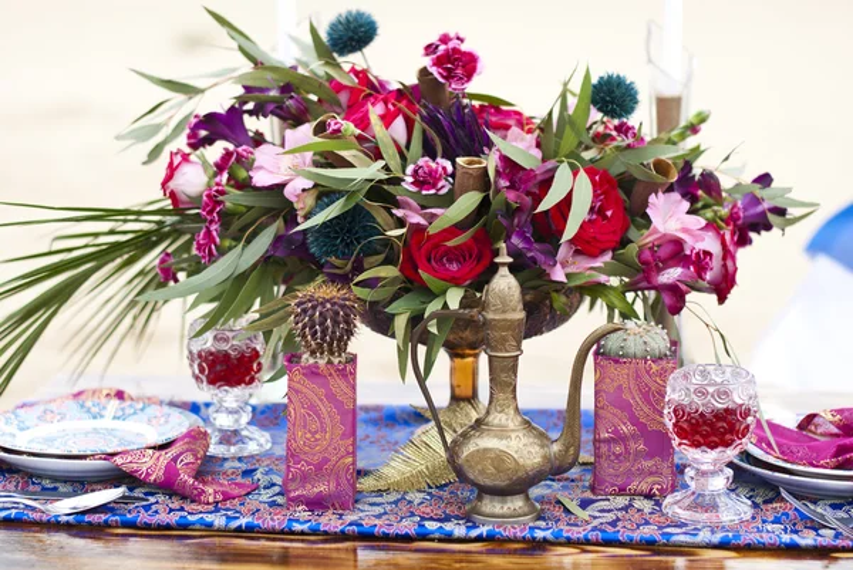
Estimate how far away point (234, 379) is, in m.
2.15
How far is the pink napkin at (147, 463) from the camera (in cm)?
197.6
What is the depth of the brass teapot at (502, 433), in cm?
187.5
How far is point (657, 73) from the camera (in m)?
2.31
